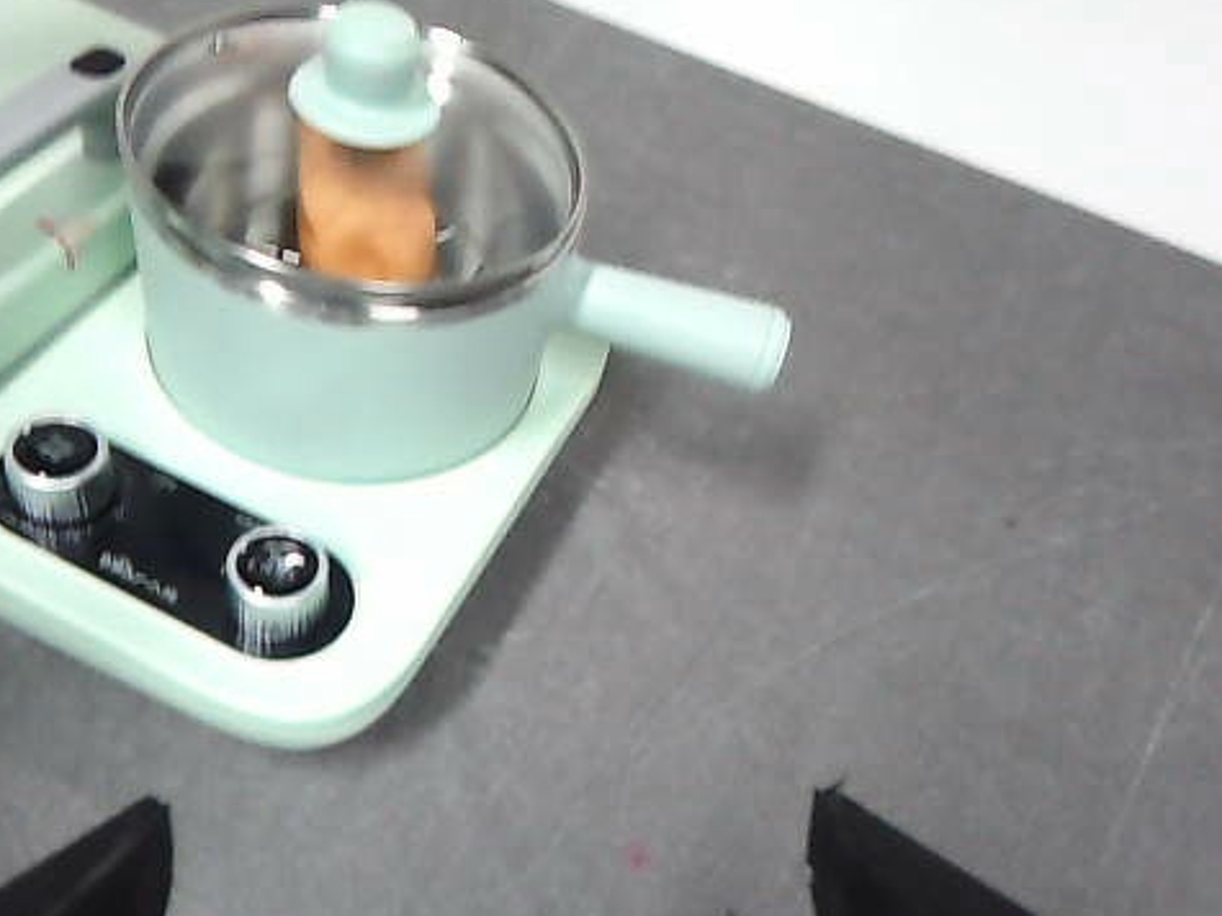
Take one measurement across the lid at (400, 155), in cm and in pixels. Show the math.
Physical size ~ 14.9 cm
Opposite edges: (136, 191), (567, 133)
Size in pixels = sqrt((567 - 136)**2 + (191 - 133)**2) = 435 px
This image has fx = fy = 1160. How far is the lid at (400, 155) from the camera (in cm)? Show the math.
Distance from the camera = focal length * physical size / size in pixels = 1160 * 14.9 / 435 = 39.7 cm
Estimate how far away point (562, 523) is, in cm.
49.9
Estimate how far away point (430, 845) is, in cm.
40.2
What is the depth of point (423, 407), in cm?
39.9
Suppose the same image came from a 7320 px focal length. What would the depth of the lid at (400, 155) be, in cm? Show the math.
Distance from the camera = focal length * physical size / size in pixels = 7320 * 14.9 / 435 = 250.7 cm
